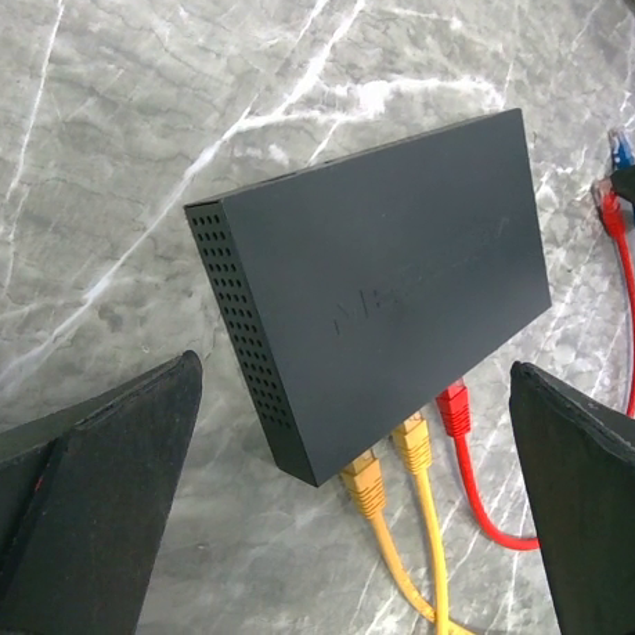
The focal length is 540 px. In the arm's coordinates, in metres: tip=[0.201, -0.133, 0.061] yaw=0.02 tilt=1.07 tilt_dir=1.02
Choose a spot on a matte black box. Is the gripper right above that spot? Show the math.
Matte black box: pixel (371, 271)
Going straight down, the gripper lands at: (290, 358)
Offset right in the image: about 0.034 m
Offset up in the image: about 0.027 m
Image right, in the arm's axes = (cos(yaw), sin(yaw)) = (cos(0.02), sin(0.02)) = (1.000, 0.020)
Image up, in the arm's axes = (-sin(yaw), cos(yaw)) = (-0.020, 1.000)
Move = offset right * image right + offset up * image up = 0.034 * (1.000, 0.020) + 0.027 * (-0.020, 1.000) = (0.033, 0.028) m
Target = tip + move = (0.201, -0.133) + (0.033, 0.028) = (0.234, -0.105) m
Length of the move = sqrt(0.033^2 + 0.028^2) = 0.043 m
Lined up (within 0.02 m)? 0.043 >= 0.02, so no
